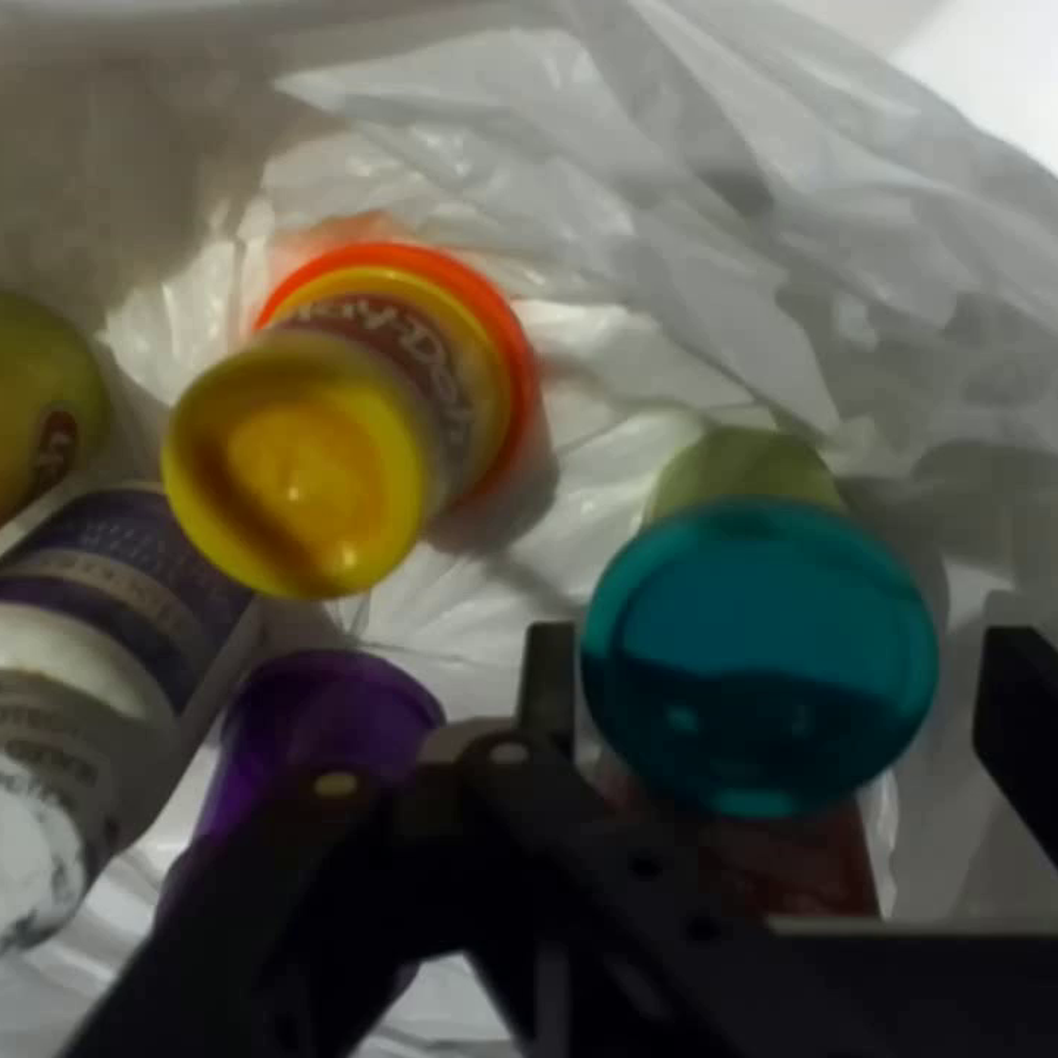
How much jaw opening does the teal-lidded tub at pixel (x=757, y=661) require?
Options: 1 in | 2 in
2 in
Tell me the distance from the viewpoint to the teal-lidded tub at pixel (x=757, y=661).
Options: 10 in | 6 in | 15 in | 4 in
6 in
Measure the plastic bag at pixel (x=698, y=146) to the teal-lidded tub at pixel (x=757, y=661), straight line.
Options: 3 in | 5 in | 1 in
3 in
